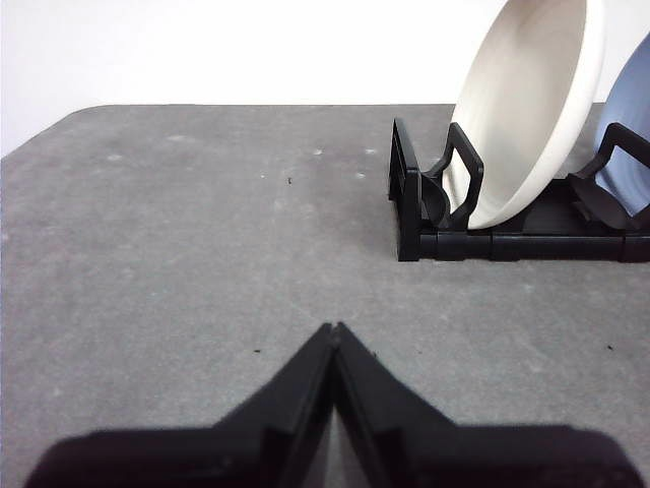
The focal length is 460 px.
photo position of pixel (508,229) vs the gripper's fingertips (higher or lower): higher
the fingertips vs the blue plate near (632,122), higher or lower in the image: lower
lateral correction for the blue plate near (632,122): right
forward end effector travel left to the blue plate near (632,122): 32.1 centimeters
